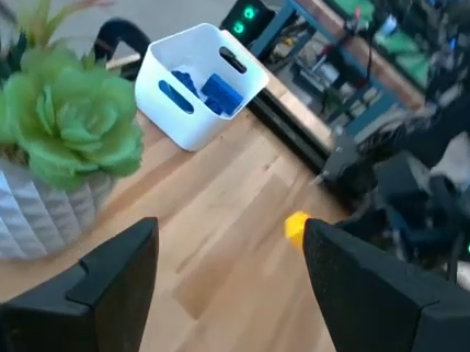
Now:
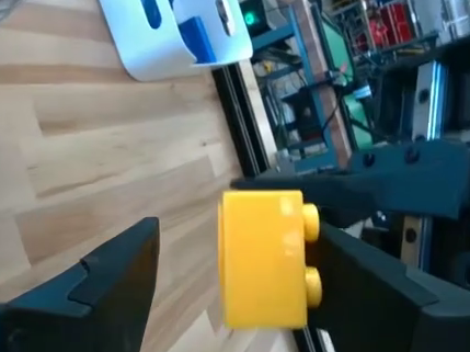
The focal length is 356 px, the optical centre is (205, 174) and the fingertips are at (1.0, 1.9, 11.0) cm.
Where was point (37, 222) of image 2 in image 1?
[185, 290]
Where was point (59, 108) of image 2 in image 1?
[159, 205]
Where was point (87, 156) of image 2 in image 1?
[191, 228]
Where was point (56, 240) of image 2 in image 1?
[203, 298]
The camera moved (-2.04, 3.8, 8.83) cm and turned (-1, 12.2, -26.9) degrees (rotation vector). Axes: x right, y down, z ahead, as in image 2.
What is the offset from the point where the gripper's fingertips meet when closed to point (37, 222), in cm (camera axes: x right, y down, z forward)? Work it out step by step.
Match in image 1: (185, 290)
Lens distortion: small
With the camera's turn undone = (185, 290) rotated by (1, -12.2, 26.9) degrees = (58, 249)
Shift in y = 249 - 222 = 27 px
Pixels from centre = 249 - 174 = 75 px
Depth = (focal length * move down - pixels from centre * move ahead) / shift = (356 * 3.8 - 75 * 8.83) / 27 = (1352.8 - 662.25) / 27 = 690.55 / 27 = 25.6 cm
Right of the camera = (x - centre x) * depth / focal length = (37 - 205) * 25.6 / 356 = -12.1 cm
Down from the camera = (y - centre y) * depth / focal length = (222 - 174) * 25.6 / 356 = 3.5 cm
Offset = (right, down, depth) - fingertips = (-12.1, 3.5, 25.6) - (1.0, 1.9, 11.0) = (-13.1, 1.6, 14.6) cm
Between the fingers? no
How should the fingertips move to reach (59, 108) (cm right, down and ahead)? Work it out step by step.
Match in image 1: (159, 205)
Lens distortion: small
With the camera's turn undone = (159, 205) rotated by (1, -12.2, 26.9) degrees = (73, 157)
Shift in y = 157 - 108 = 49 px
Pixels from centre = 157 - 174 = -17 px
Depth = (focal length * move down - pixels from centre * move ahead) / shift = (356 * 3.8 - (-17) * 8.83) / 49 = (1352.8 - (-150.11)) / 49 = 1502.91 / 49 = 30.7 cm
Right of the camera = (x - centre x) * depth / focal length = (59 - 205) * 30.7 / 356 = -12.6 cm
Down from the camera = (y - centre y) * depth / focal length = (108 - 174) * 30.7 / 356 = -5.7 cm
Offset = (right, down, depth) - fingertips = (-12.6, -5.7, 30.7) - (1.0, 1.9, 11.0) = (-13.6, -7.6, 19.7) cm
Between the fingers? no
